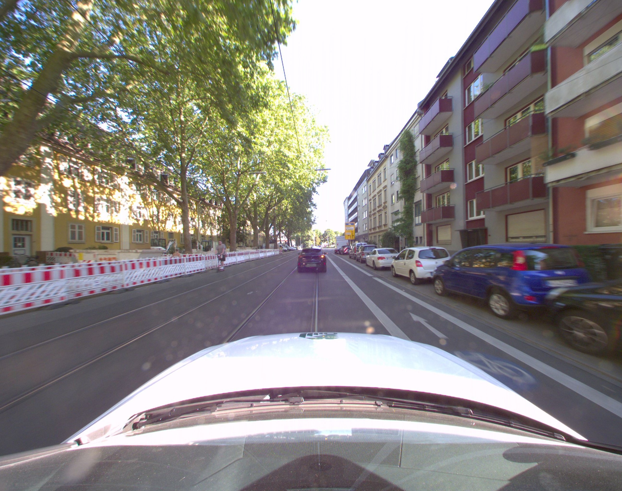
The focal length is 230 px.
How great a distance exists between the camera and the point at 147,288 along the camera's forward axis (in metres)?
8.92

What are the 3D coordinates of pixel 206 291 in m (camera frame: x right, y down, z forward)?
(-3.73, 1.59, 7.94)

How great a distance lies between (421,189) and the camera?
21.7 m

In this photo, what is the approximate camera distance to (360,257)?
67.6 ft

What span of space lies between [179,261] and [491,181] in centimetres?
1900

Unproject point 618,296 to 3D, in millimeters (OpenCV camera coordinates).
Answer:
(3714, 634, 2853)

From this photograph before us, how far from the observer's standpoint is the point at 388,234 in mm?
28384

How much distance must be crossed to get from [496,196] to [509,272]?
10.4 metres

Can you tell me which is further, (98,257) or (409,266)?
(98,257)

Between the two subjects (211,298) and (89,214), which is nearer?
(211,298)

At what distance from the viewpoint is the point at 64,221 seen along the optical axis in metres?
20.5

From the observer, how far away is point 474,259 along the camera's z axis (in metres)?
5.73

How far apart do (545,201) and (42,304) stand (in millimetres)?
19143

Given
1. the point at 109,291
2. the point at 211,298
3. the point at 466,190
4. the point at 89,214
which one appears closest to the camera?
the point at 211,298

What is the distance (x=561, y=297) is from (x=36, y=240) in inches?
1173

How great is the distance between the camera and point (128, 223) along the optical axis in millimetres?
27178

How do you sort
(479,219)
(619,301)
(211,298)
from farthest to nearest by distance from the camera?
(479,219) → (211,298) → (619,301)

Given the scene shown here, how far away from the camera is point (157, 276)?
10.6m

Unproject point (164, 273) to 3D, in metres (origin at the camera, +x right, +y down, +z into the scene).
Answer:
(-7.27, 1.41, 11.22)

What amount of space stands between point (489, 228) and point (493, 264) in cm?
1206

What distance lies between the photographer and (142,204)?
2955 centimetres

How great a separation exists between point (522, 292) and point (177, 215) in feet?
137

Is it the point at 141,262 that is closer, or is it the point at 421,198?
the point at 141,262
